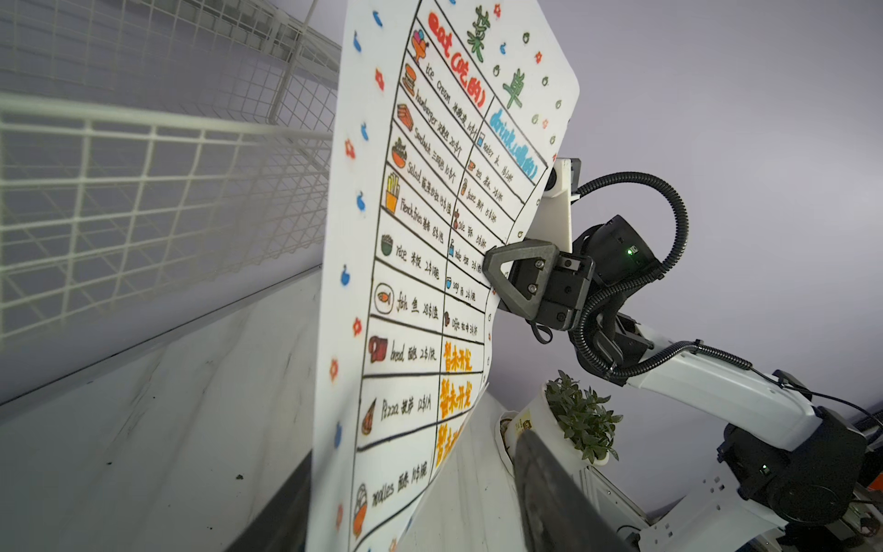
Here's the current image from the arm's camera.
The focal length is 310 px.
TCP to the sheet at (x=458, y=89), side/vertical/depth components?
1.2 centimeters to the right; 9.4 centimeters up; 11.3 centimeters forward
